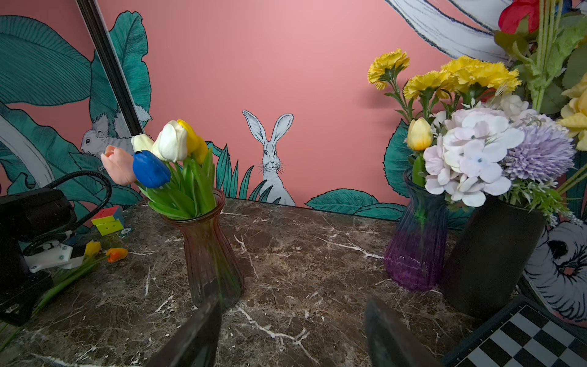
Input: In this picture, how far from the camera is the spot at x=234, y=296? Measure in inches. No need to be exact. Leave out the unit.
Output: 16
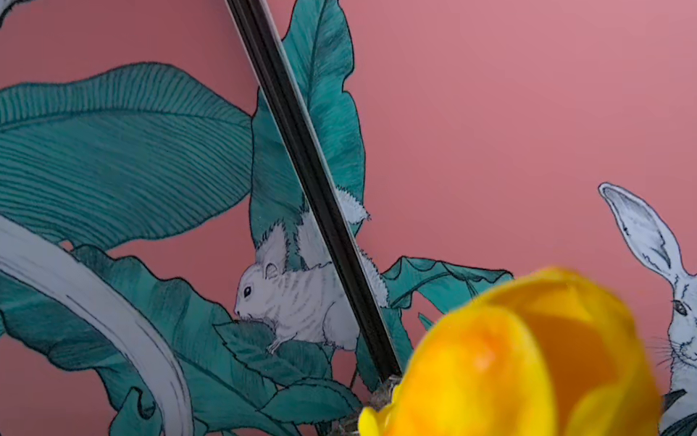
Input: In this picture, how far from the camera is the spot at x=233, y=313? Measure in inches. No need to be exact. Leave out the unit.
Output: 29
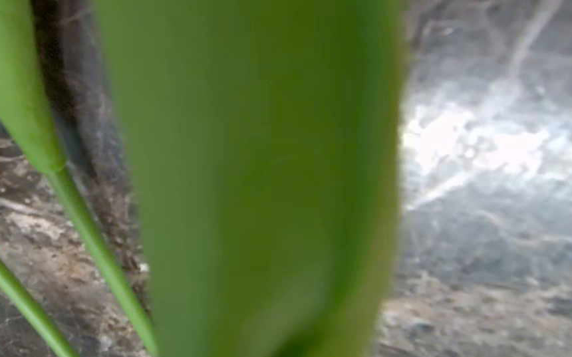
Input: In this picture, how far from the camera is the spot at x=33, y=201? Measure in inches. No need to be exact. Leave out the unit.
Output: 4
